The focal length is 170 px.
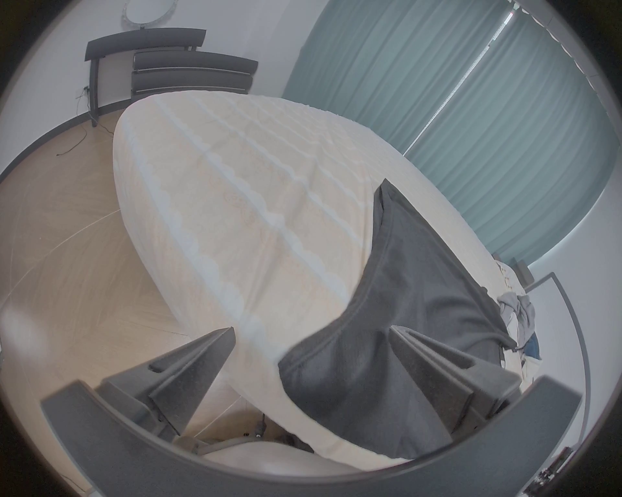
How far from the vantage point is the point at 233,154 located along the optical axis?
19.0 centimetres

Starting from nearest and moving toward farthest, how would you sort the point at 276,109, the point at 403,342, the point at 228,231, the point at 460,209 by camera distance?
the point at 403,342, the point at 228,231, the point at 276,109, the point at 460,209

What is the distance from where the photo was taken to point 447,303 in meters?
0.214

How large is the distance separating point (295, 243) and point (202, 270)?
0.084 metres

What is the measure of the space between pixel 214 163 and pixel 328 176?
170 mm

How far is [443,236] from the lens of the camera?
382 mm

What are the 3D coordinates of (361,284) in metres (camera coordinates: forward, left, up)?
(0.163, -0.051, -0.036)

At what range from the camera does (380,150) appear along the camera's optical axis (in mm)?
652

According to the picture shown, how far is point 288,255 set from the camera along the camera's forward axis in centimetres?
14.8

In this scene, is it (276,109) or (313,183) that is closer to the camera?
(313,183)

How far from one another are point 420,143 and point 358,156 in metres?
1.340

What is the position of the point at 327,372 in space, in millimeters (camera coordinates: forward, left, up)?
(105, -12, -90)

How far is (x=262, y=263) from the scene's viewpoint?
13.4 centimetres

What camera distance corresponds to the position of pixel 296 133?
325mm

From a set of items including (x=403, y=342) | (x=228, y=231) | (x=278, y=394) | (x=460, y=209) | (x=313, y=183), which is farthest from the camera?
(x=460, y=209)

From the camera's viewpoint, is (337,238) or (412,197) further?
(412,197)

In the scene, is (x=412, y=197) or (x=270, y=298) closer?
(x=270, y=298)

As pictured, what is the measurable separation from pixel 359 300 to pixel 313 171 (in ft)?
0.643

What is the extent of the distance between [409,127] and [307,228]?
169.5 centimetres

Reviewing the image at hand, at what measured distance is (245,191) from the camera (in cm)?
16.5

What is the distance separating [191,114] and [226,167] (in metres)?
0.185

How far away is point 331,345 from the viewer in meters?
0.117

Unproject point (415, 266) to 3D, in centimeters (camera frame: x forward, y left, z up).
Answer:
(22.2, -15.4, -2.6)
